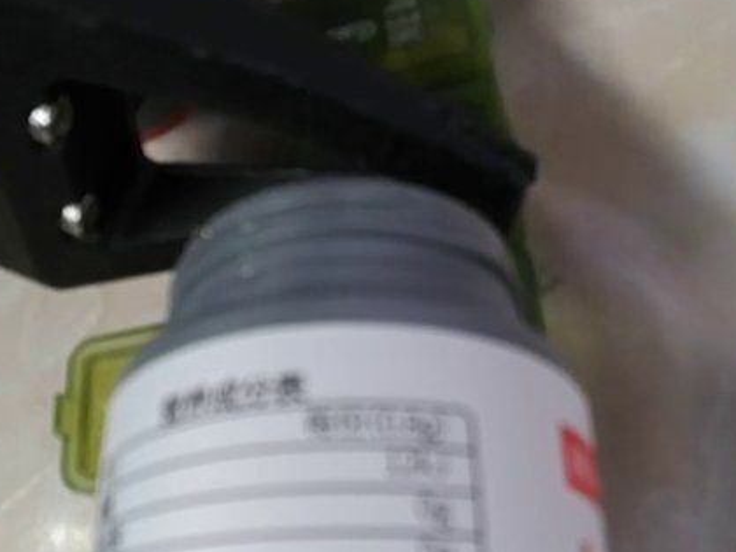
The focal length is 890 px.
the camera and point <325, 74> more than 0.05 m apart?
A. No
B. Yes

B.

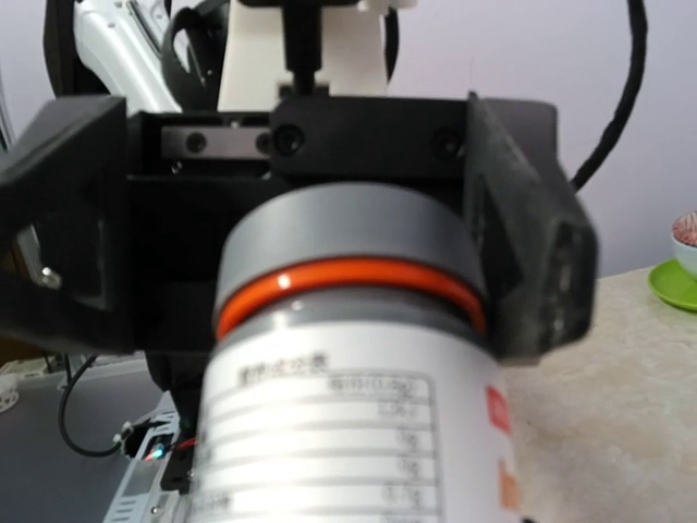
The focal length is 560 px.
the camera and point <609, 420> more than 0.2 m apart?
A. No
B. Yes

B.

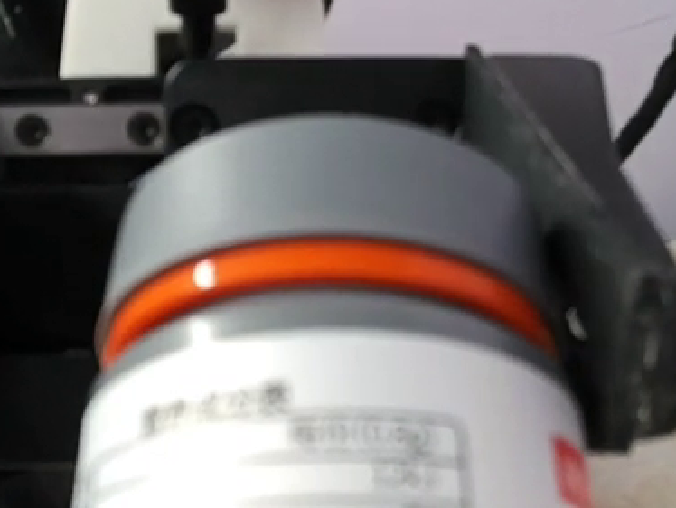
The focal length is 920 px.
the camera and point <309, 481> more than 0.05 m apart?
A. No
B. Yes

B.

